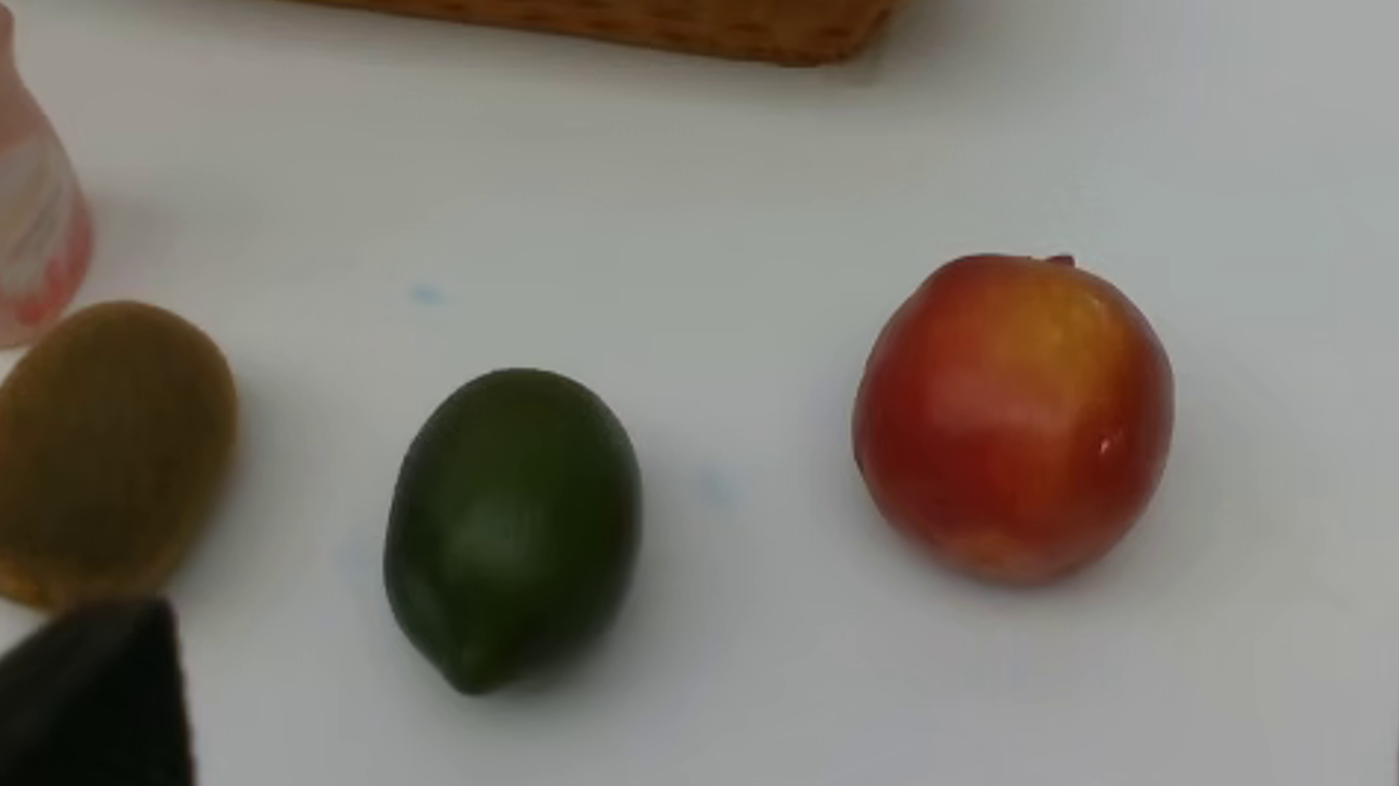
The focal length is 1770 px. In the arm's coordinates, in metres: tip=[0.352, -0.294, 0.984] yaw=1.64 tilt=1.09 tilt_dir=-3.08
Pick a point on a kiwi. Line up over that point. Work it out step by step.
Kiwi: at (92, 466)
Going straight down, the gripper lands: below the picture
Error right in the picture ≈ -0.149 m
Error up in the picture ≈ 0.170 m
Picture right, in the arm's axes = (cos(yaw), sin(yaw)) = (cos(1.64), sin(1.64)) = (-0.069, 0.998)
Picture up, in the arm's axes = (-sin(yaw), cos(yaw)) = (-0.998, -0.069)
Move = error right × picture right + error up × picture up = -0.149 × (-0.069, 0.998) + 0.170 × (-0.998, -0.069) = (-0.159, -0.160) m
New position = tip + move = (0.352, -0.294) + (-0.159, -0.160) = (0.193, -0.454) m
Length of the move = √((-0.159)² + (-0.160)²) = 0.226 m
Lined up to begin with (within 0.02 m)? 0.226 ≥ 0.02, so no
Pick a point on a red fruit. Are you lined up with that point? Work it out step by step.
Red fruit: at (1011, 428)
Going straight down, the gripper lands: below the picture
Error right in the picture ≈ 0.061 m
Error up in the picture ≈ 0.169 m
Picture right, in the arm's axes = (cos(yaw), sin(yaw)) = (cos(1.64), sin(1.64)) = (-0.069, 0.998)
Picture up, in the arm's axes = (-sin(yaw), cos(yaw)) = (-0.998, -0.069)
Move = error right × picture right + error up × picture up = 0.061 × (-0.069, 0.998) + 0.169 × (-0.998, -0.069) = (-0.173, 0.049) m
New position = tip + move = (0.352, -0.294) + (-0.173, 0.049) = (0.179, -0.245) m
Length of the move = √((-0.173)² + 0.049²) = 0.180 m
Lined up (within 0.02 m)? 0.180 ≥ 0.02, so no
